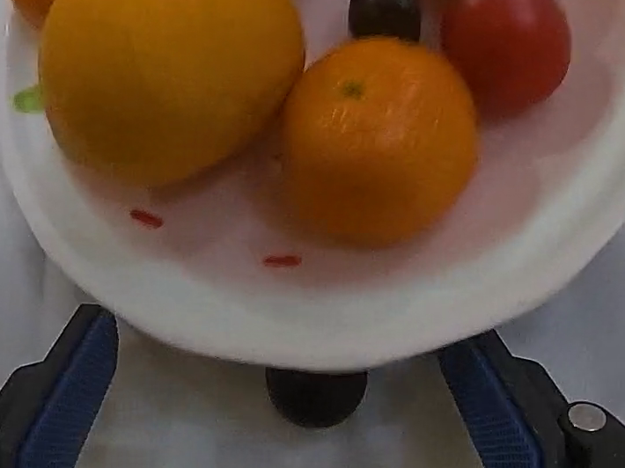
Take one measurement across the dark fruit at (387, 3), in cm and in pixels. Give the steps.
Real span ≈ 1.7 cm
Edges: (350, 1), (420, 6)
Apparent span = √((420 - 350)² + (6 - 1)²) = 70 px
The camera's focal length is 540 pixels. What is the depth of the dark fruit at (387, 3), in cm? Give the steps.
Depth = focal length × real span / apparent span = 540 × 1.7 / 70 = 13.1 cm
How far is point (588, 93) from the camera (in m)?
0.110
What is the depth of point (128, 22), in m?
0.101
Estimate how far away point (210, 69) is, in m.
0.101
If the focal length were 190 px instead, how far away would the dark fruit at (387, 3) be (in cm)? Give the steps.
Depth = focal length × real span / apparent span = 190 × 1.7 / 70 = 4.6 cm
